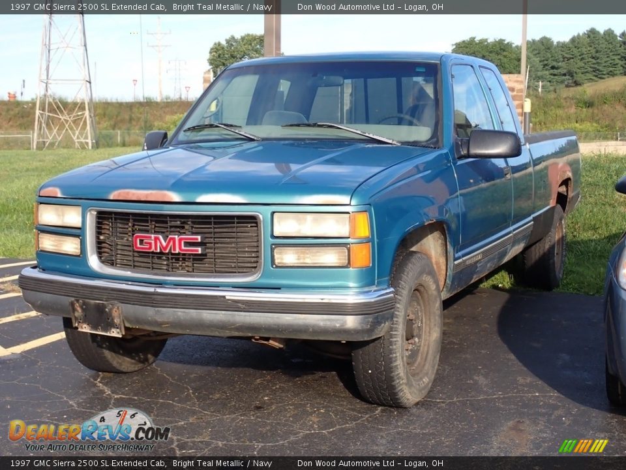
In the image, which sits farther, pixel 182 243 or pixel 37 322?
pixel 37 322

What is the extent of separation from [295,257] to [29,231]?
821 centimetres

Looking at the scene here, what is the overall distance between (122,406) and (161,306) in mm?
844

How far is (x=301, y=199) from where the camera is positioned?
362 cm

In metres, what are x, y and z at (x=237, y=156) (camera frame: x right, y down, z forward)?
(-0.41, -0.42, 4.31)

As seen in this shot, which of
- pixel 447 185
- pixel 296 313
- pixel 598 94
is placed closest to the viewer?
pixel 296 313

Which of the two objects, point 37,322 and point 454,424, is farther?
point 37,322

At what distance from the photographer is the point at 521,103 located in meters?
14.0

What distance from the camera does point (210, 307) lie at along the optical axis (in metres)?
3.69

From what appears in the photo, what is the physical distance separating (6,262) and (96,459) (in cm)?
587

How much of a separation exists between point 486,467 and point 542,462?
0.86 ft

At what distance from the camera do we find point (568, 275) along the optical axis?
7.79 meters

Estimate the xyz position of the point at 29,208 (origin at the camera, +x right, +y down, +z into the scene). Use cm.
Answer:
(-457, -43, 1285)

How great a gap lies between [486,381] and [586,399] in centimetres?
57

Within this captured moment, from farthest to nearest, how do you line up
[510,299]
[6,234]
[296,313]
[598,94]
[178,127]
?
[598,94], [6,234], [510,299], [178,127], [296,313]

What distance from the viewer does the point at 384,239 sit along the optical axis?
3748 mm

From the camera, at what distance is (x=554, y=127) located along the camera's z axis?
4897 cm

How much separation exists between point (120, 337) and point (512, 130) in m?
3.62

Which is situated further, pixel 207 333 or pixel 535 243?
pixel 535 243

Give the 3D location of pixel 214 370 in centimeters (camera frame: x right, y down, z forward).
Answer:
(-61, 84, 493)

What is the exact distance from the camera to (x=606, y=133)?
3806 centimetres

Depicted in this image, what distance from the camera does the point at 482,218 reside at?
508 centimetres

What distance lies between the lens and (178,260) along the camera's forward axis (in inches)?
153
